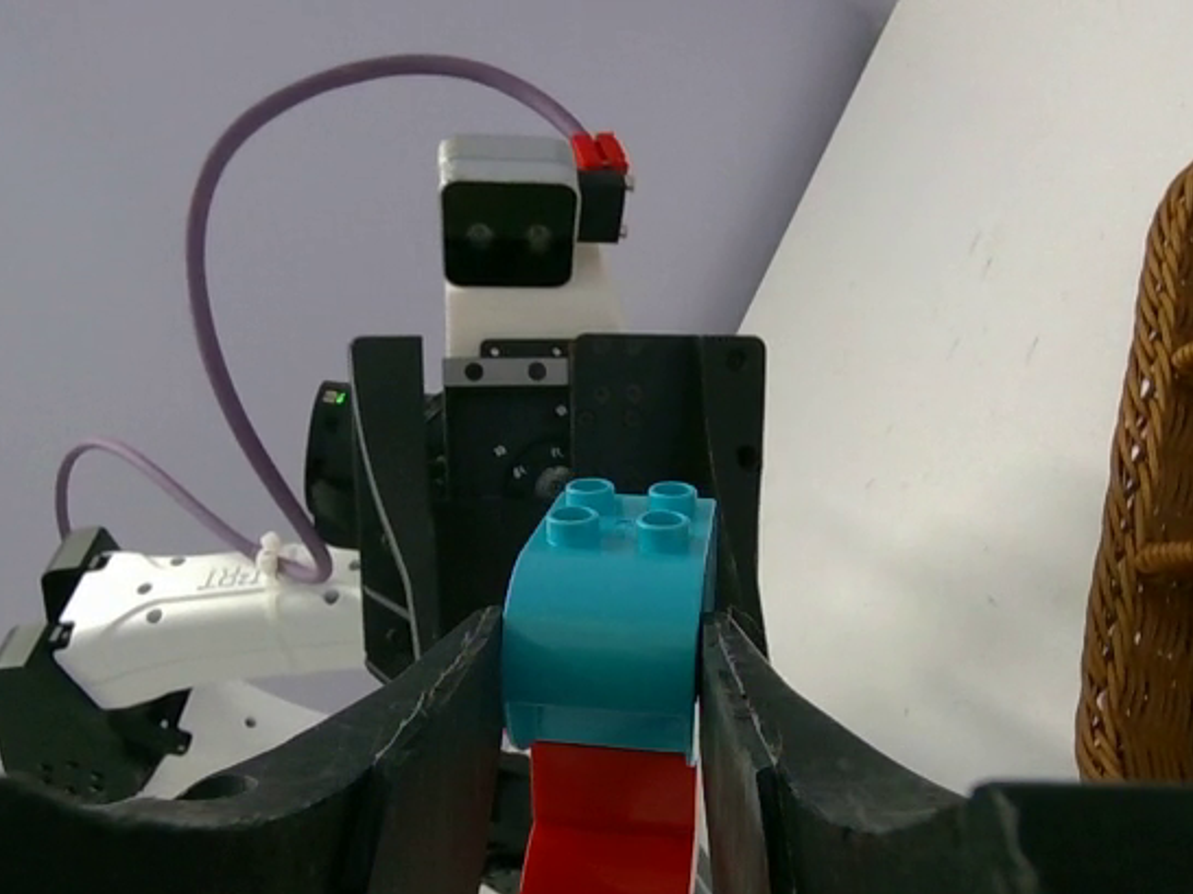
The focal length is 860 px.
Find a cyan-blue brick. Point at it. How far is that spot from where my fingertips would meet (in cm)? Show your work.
Where the fingertips would meet: pixel (602, 627), depth: about 14.9 cm
Cyan-blue brick: pixel (608, 602), depth: about 14.2 cm
Ahead = object depth - fingertip depth = 14.2 - 14.9 = -0.7 cm
Right of the fingertips: about 0.1 cm
Down from the fingertips: about -0.5 cm
Distance = sqrt(ahead^2 + right^2 + down^2) = sqrt((-0.7)^2 + 0.1^2 + (-0.5)^2) = 0.9 cm
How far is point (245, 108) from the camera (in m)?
0.681
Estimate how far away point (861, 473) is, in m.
0.587
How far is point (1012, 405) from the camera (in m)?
0.489
